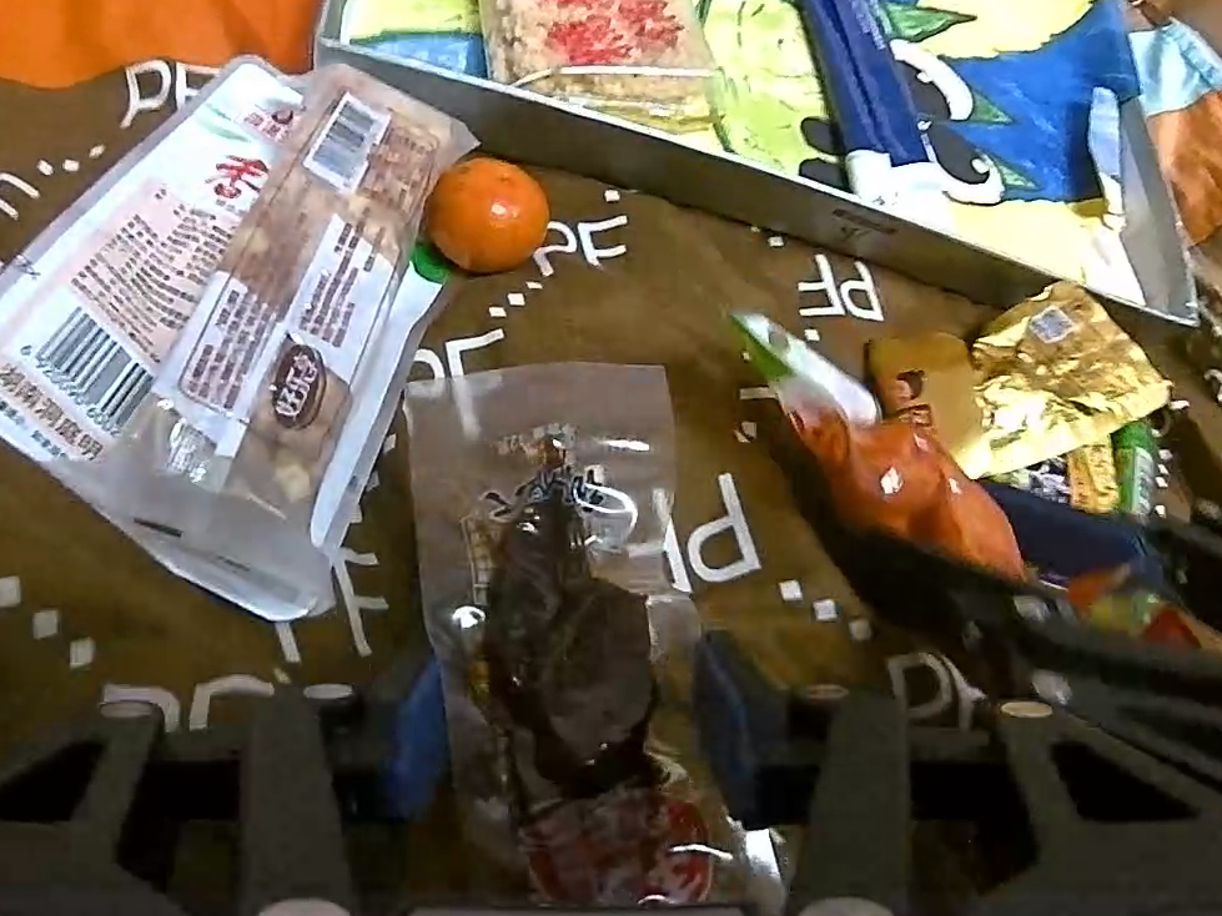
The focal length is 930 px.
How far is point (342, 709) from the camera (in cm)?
10.1
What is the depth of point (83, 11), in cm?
23.7
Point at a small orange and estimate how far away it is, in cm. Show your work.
Location: (488, 215)
Opposite edges: (477, 274), (495, 158)
Size in the image = √((495 - 477)² + (274 - 158)²) = 117 px
Actual size ≈ 3.3 cm
Distance from the camera = focal length · actual size / size in the image = 930 · 3.3 / 117 = 26.2 cm
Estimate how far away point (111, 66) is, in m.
0.237
